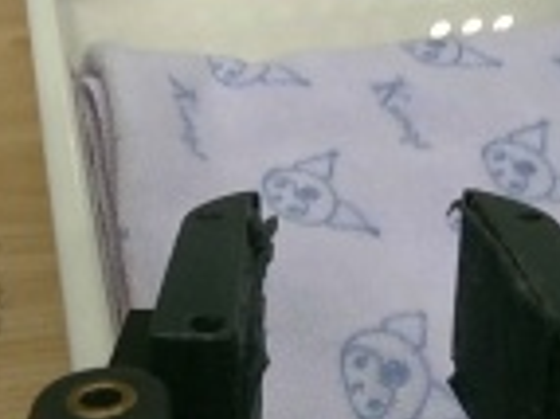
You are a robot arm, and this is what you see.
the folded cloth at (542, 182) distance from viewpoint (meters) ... 0.218
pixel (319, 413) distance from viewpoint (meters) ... 0.168
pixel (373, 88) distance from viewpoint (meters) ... 0.234
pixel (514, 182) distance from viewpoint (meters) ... 0.217
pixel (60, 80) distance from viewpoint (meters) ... 0.150
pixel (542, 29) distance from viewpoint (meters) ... 0.257
